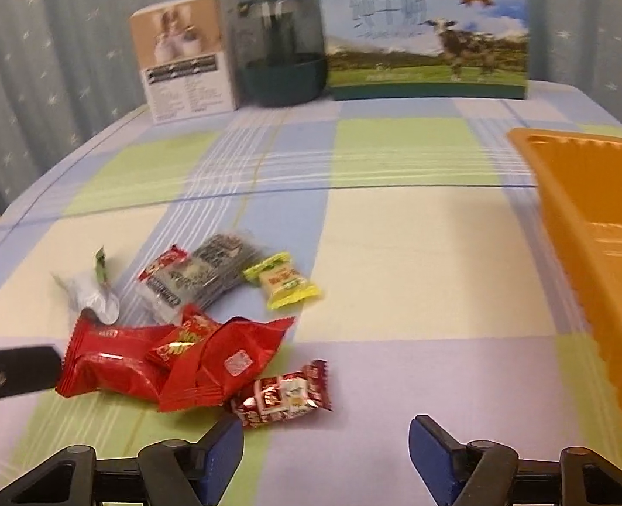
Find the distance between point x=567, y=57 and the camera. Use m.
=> Its depth is about 0.642 m.
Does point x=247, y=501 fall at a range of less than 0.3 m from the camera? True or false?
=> true
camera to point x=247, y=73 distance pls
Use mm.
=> It's roughly 579 mm from the lens.
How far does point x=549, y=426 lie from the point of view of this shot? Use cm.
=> The depth is 16.6 cm.
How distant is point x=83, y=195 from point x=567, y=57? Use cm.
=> approx 79.8 cm
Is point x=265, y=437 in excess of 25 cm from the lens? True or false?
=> false
